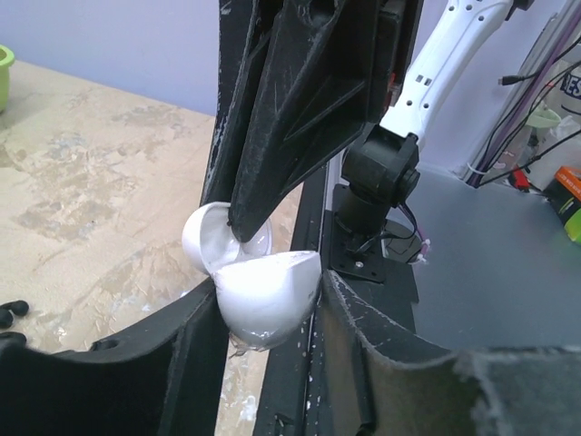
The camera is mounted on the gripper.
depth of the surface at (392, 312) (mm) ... 393
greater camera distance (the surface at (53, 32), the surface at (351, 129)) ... surface at (53, 32)
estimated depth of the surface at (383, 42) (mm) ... 129
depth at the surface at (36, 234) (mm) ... 364
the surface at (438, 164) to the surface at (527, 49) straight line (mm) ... 243
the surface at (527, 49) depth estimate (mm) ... 591
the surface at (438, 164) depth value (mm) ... 730
